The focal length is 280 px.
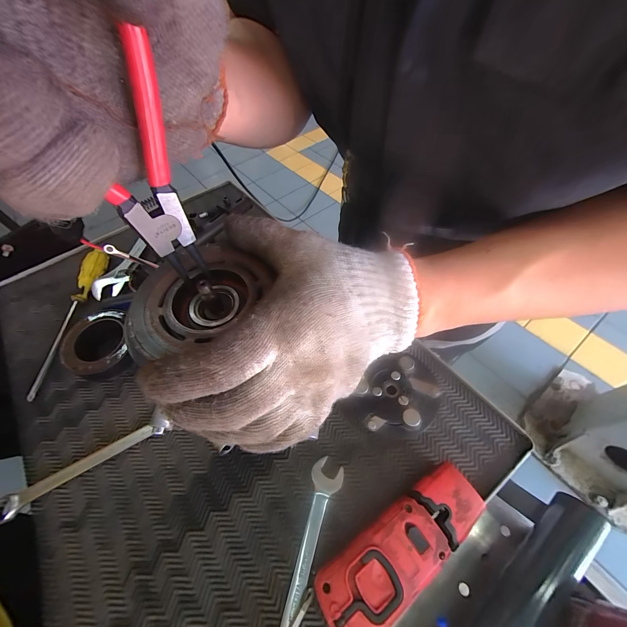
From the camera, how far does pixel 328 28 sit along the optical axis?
181 millimetres

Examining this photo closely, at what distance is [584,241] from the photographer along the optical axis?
0.609ft

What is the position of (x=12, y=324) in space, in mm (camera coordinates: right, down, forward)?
(-444, 16, 409)

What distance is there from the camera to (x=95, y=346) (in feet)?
1.233

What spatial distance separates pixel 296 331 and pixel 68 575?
1.109ft

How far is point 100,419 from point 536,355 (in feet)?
5.134

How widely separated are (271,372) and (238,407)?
24 mm

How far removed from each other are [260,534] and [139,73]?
34.3 centimetres

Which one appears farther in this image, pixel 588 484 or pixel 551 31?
pixel 588 484

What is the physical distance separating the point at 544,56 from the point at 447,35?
50 millimetres

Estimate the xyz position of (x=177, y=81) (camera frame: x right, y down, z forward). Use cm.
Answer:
(-6.1, -10.4, 12.5)

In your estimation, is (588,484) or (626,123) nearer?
(626,123)

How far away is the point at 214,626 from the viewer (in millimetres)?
229

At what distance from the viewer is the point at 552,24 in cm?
11.8

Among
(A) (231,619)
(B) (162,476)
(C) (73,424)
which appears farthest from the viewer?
(C) (73,424)

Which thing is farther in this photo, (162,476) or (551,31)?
(162,476)

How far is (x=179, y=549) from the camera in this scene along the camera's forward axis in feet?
0.851

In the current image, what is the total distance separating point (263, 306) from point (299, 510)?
9.34 inches

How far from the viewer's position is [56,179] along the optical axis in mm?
99

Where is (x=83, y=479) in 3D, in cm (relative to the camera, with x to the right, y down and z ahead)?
(-25.1, 18.1, 30.3)

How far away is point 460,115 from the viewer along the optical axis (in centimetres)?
17.4

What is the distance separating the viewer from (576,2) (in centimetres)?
11.1

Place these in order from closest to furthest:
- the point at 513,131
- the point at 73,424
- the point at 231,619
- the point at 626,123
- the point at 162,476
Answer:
the point at 626,123, the point at 513,131, the point at 231,619, the point at 162,476, the point at 73,424
